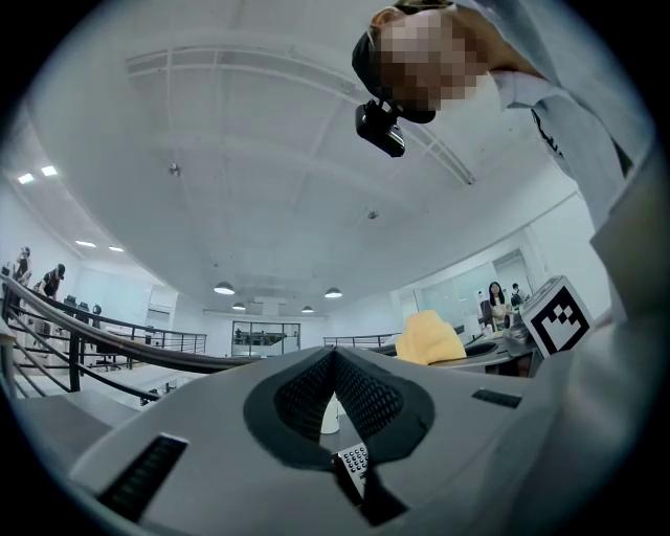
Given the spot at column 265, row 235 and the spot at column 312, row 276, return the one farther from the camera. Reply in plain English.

Between the spot at column 265, row 235 and the spot at column 312, row 276, the object deeper in the scene is the spot at column 312, row 276.

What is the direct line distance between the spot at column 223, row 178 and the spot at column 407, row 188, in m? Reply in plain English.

Going straight from the spot at column 223, row 178 to the spot at column 407, row 188 covers 3.38 m.

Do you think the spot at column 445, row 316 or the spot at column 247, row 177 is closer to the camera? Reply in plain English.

Weighing the spot at column 445, row 316 against the spot at column 247, row 177 for camera distance, the nearer is the spot at column 247, row 177.

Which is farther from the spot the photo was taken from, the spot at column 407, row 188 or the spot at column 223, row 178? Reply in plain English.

Of the spot at column 407, row 188 and the spot at column 223, row 178, the more distant from the viewpoint is the spot at column 407, row 188.

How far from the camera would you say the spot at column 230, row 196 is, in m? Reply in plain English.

The camera's distance to the spot at column 230, row 196 comes out to 2.56 m.

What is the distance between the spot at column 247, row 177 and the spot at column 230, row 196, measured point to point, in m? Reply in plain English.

The distance separating the spot at column 247, row 177 and the spot at column 230, row 196 is roughly 0.60 m.

